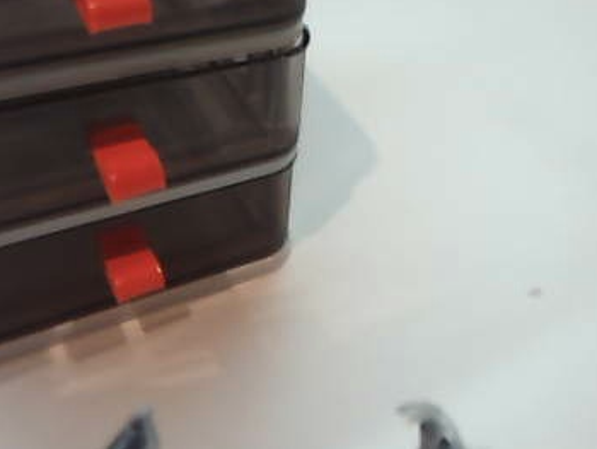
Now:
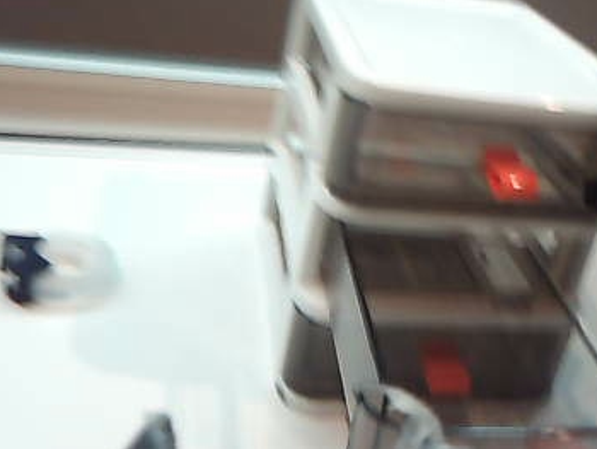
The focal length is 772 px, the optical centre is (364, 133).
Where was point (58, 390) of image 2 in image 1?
out of view
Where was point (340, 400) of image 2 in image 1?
[5, 340]
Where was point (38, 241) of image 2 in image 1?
out of view
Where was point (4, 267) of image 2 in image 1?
out of view
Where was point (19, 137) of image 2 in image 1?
out of view
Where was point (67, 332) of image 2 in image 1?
out of view
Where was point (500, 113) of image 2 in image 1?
out of view
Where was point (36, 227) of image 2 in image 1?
out of view
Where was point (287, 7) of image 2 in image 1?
out of view
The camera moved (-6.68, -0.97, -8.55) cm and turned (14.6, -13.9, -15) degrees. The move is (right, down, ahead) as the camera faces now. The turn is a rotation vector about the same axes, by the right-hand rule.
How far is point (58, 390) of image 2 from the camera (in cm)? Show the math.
Match in image 1: out of view, so can't triangulate
Depth by eye ≈ 32.6 cm
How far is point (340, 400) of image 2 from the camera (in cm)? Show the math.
Match in image 1: (5, 340)
Lens distortion: small
With the camera's turn undone = (5, 340) rotated by (-14.6, 13.9, 15) degrees = (126, 459)
Disparity in x = 126 − 340 = -214 px
Pixels from centre = 126 − 364 = -238 px
Depth = (focal length × move right − pixels from centre × move ahead) ÷ disparity = (772 × (-6.68) − (-238) × (-8.55)) ÷ (-214) = (-5156.96 − 2034.9) ÷ (-214) = -7191.86 ÷ (-214) = 33.6 cm
